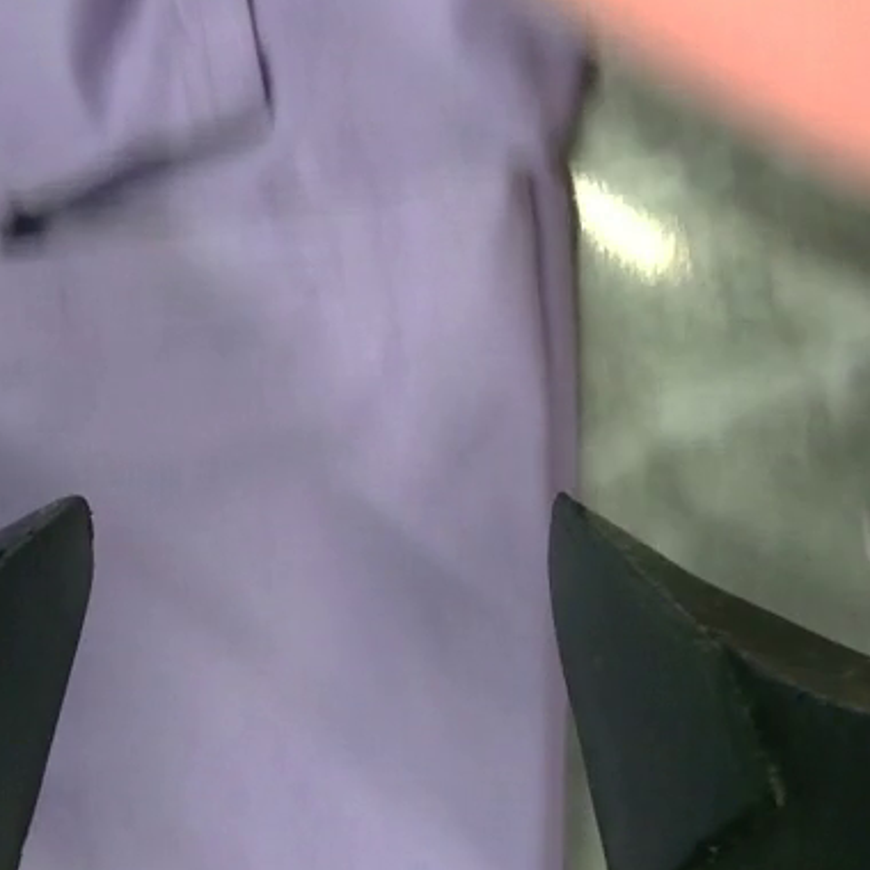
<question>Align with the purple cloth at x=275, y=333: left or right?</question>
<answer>left</answer>
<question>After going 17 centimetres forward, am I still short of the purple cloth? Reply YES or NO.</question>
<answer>NO</answer>
